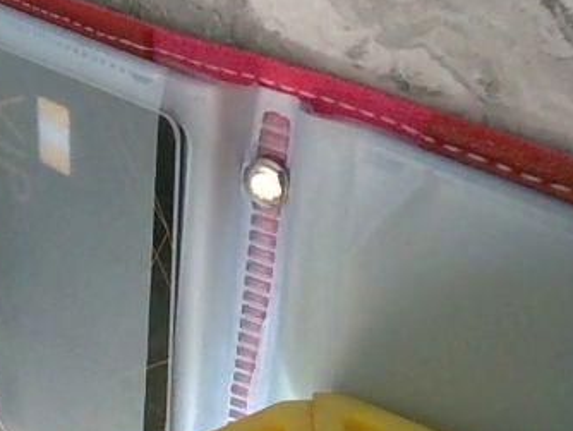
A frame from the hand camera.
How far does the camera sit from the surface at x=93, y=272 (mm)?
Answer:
Around 113mm.
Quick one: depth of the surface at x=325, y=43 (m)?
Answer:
Around 0.082m.
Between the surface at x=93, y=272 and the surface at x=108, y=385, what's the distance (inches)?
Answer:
They're about 0.8in apart.
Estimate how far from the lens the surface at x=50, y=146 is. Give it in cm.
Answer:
Close to 11.0cm.
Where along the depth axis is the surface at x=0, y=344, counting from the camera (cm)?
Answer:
It's 14.3cm away.
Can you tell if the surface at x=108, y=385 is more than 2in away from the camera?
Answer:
yes
